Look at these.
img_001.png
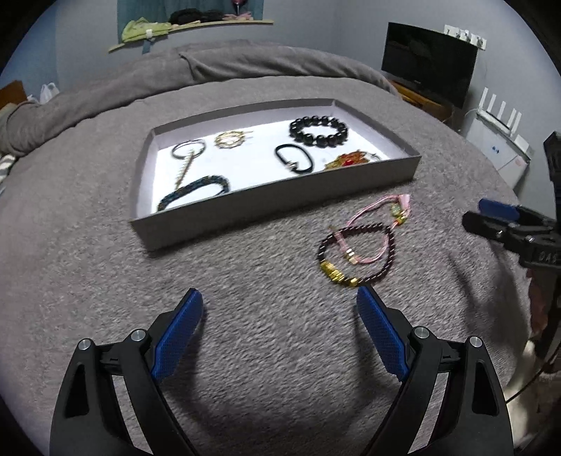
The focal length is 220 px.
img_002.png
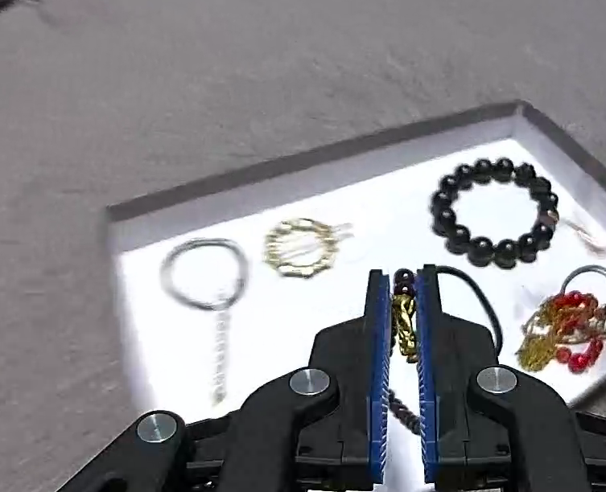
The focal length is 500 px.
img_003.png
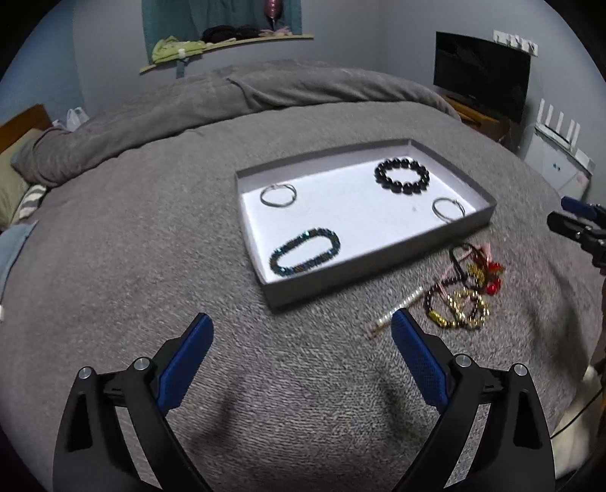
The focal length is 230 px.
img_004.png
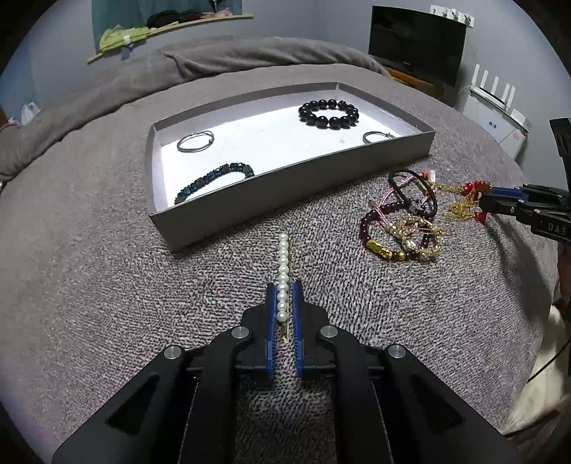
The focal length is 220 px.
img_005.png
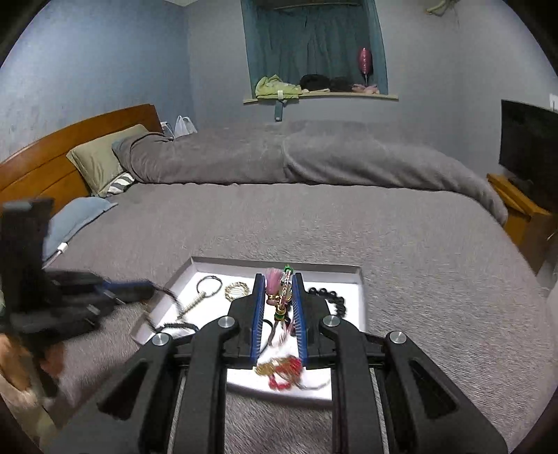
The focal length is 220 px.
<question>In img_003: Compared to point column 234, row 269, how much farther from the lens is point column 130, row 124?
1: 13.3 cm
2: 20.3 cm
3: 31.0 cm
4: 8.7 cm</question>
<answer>3</answer>
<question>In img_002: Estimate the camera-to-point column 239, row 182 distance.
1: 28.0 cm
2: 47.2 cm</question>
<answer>1</answer>
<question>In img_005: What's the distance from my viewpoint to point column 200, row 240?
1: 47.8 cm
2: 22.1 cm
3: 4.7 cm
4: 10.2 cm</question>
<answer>1</answer>
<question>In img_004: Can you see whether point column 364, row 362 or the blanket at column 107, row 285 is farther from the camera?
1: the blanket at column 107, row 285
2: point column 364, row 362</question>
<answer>1</answer>
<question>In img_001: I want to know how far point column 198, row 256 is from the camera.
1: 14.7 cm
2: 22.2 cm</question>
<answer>1</answer>
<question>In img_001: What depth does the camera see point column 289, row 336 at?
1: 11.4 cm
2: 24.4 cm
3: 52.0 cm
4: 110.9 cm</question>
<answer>1</answer>
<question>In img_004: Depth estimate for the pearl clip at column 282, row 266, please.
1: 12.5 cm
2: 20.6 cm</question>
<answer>1</answer>
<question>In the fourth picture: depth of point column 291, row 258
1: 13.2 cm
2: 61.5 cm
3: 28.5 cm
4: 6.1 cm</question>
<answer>1</answer>
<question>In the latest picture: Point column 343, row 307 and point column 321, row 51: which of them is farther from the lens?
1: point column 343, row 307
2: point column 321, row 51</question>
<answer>2</answer>
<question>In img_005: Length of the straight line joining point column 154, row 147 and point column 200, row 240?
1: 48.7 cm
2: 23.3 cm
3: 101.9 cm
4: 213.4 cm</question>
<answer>3</answer>
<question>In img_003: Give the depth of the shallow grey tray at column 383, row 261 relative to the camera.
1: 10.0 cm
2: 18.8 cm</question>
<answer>2</answer>
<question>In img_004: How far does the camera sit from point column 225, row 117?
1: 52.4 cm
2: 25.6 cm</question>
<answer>2</answer>
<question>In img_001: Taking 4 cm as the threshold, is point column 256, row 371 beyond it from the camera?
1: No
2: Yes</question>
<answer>2</answer>
